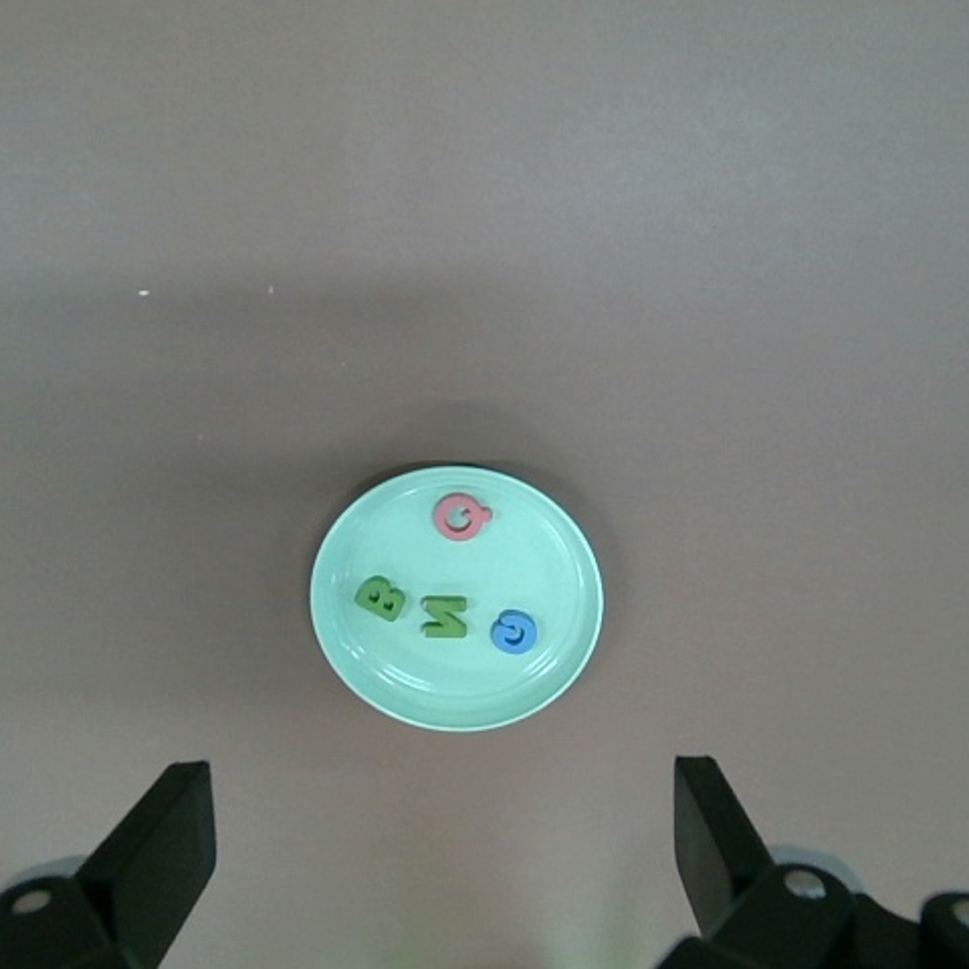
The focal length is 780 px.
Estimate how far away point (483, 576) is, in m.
0.546
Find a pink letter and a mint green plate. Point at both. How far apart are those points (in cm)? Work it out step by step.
Pink letter: at (465, 517), depth ≈ 53.1 cm
Mint green plate: at (360, 552), depth ≈ 54.0 cm
Offset in the image plane ≈ 7.7 cm
Depth offset = 54.0 - 53.1 = 0.9 cm
Straight-line distance = √(offset in the image plane² + depth offset²) = √(7.7² + 0.9²) = 7.8 cm
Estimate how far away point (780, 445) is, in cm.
51.6
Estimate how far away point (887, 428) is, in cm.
51.1
